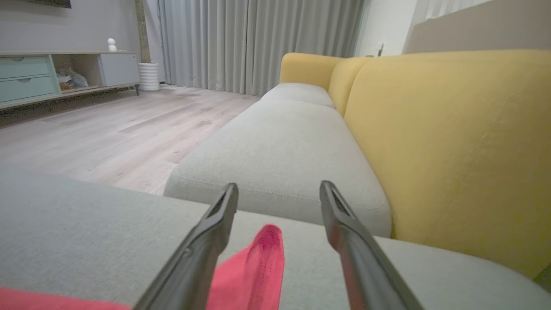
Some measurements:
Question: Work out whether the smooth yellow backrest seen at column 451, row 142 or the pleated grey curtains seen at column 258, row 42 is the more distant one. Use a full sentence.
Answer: From the camera's viewpoint, the farther of the smooth yellow backrest seen at column 451, row 142 and the pleated grey curtains seen at column 258, row 42 is the pleated grey curtains.

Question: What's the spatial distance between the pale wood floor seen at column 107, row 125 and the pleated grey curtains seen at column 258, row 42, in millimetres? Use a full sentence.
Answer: The distance of the pale wood floor seen at column 107, row 125 from the pleated grey curtains seen at column 258, row 42 is about 2438 mm.

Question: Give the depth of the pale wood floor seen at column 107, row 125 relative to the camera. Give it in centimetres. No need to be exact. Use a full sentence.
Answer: Along the camera's viewing axis, the pale wood floor seen at column 107, row 125 is 167 cm out.

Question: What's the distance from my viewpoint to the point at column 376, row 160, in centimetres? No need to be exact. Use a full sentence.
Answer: The range from the camera to the point at column 376, row 160 is 69 cm.

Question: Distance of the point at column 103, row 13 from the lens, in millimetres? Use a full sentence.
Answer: The point at column 103, row 13 sits 2247 mm from the camera.

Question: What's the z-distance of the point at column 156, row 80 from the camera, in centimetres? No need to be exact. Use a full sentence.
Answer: The point at column 156, row 80 is at a depth of 293 cm.

